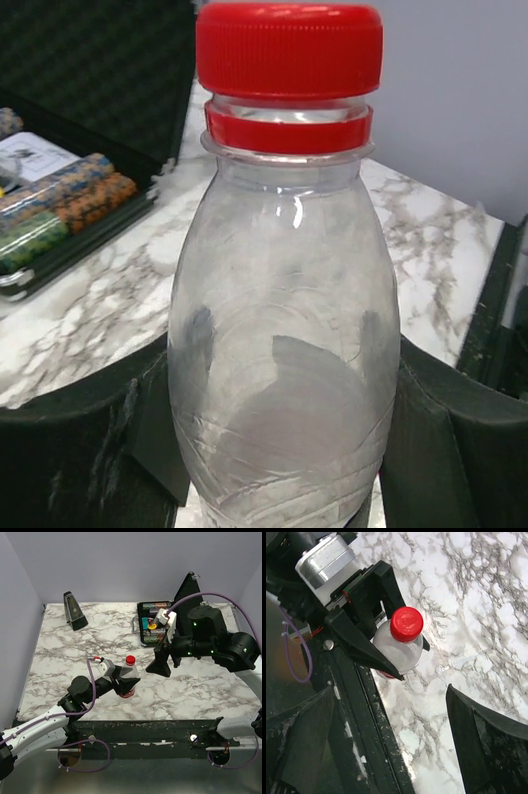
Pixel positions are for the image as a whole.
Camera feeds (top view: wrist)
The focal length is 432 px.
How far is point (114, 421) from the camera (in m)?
0.07
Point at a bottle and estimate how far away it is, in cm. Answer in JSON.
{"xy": [282, 352], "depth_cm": 8.2}
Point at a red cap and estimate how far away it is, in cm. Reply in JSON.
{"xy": [288, 50], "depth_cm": 6.1}
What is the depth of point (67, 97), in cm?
53.2
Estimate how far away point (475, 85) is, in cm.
65.1
